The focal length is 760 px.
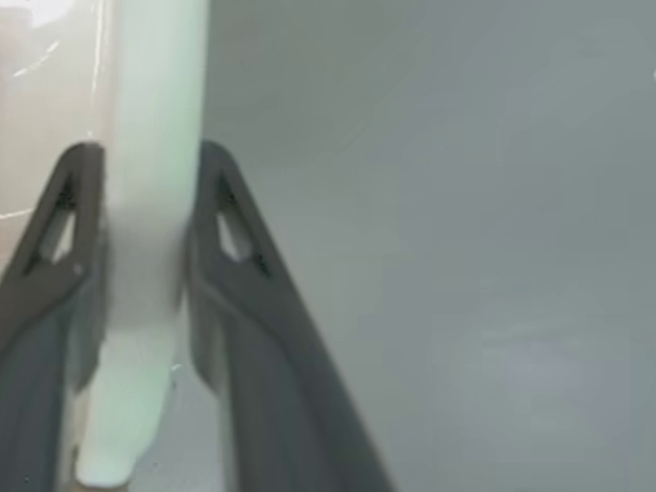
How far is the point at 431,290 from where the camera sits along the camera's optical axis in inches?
11.93

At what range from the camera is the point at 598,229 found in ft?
0.98

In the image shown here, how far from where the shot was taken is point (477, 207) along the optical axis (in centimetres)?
29.4

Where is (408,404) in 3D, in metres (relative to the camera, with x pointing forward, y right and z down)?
(0.318, 0.027, 0.059)

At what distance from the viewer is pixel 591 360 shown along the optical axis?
1.032 feet

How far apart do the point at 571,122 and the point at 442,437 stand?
0.13 m

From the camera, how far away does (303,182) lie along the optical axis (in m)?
0.29

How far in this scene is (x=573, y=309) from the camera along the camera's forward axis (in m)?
0.31

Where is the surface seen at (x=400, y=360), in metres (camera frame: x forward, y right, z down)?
(0.312, 0.024, 0.041)

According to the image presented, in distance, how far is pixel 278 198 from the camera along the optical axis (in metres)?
0.29

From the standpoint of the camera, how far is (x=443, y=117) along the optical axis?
28.2cm

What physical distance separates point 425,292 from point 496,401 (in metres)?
0.05

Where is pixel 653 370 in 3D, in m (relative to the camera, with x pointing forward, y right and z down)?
(0.317, 0.112, 0.042)

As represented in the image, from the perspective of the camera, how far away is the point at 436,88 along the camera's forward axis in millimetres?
278

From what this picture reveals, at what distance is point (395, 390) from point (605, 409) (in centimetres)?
7.4
